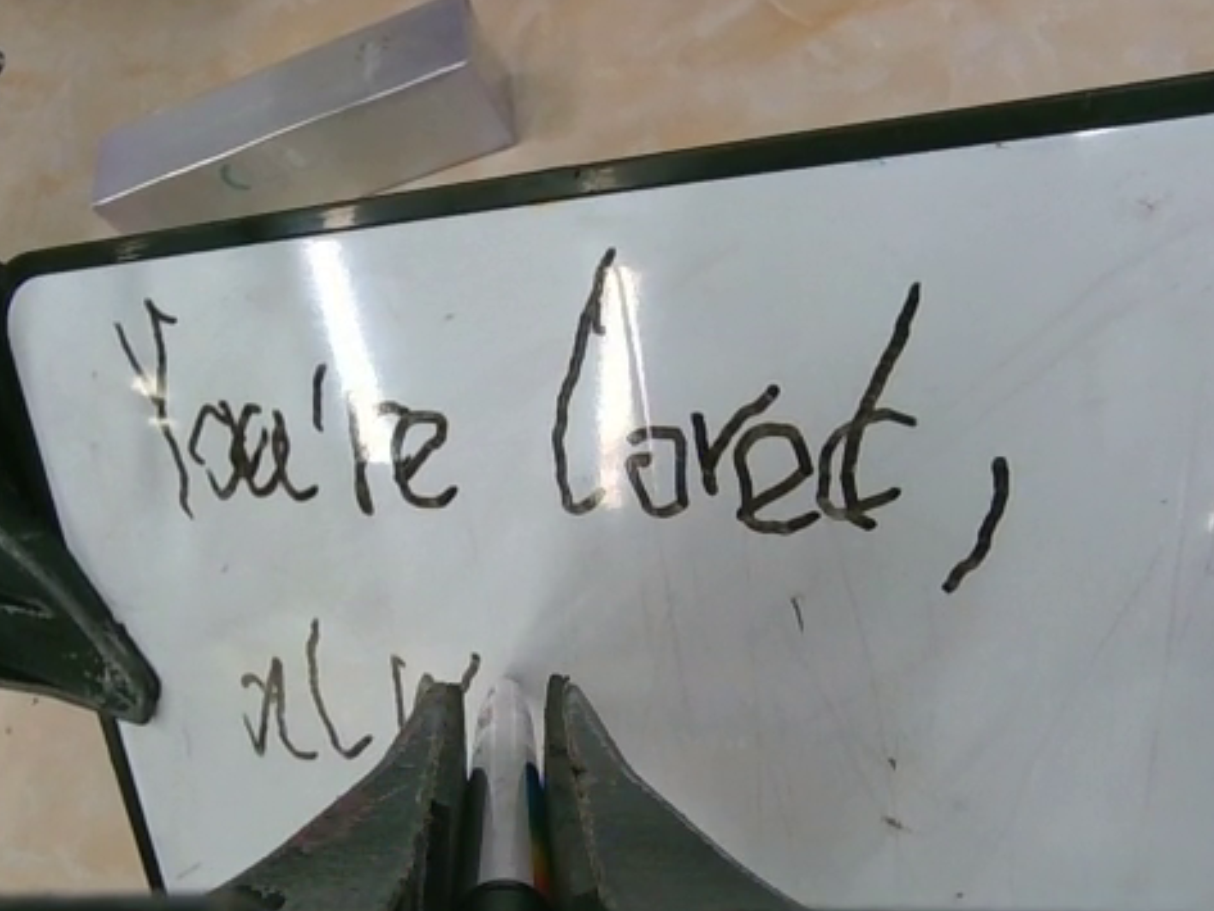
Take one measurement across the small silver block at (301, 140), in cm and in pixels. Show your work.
Physical size ≈ 17.2 cm
Opposite edges: (102, 220), (498, 62)
Apparent size = √((498 − 102)² + (220 − 62)²) = 426 px
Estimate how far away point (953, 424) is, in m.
0.169
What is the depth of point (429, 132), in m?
0.376
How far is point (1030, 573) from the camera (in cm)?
17.2
